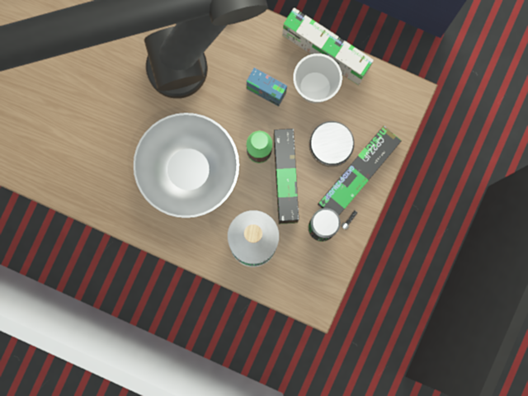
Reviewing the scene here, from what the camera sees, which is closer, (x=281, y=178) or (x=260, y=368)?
(x=281, y=178)

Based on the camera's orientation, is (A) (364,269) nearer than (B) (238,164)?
No

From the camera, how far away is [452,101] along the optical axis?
10.743 ft

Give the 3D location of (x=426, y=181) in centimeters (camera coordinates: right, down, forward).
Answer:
(42.7, -4.2, 325.4)

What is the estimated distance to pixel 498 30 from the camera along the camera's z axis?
3.293 meters

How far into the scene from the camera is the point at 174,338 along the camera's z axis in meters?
3.212

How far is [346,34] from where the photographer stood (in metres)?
3.289

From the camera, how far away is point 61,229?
3.235 m

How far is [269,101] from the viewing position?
237.5cm

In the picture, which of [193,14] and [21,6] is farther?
[21,6]

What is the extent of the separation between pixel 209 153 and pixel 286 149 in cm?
16.6

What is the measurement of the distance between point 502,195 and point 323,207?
30.35 inches

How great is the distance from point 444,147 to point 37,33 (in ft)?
5.285

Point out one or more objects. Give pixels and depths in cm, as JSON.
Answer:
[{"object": "box", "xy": [360, 171], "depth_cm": 233.3}]

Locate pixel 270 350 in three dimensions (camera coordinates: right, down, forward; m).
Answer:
(0.016, 0.393, 3.211)

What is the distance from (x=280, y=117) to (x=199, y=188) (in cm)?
20.6

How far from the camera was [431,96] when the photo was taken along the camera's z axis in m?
2.387

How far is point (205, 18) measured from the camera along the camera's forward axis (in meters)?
1.972
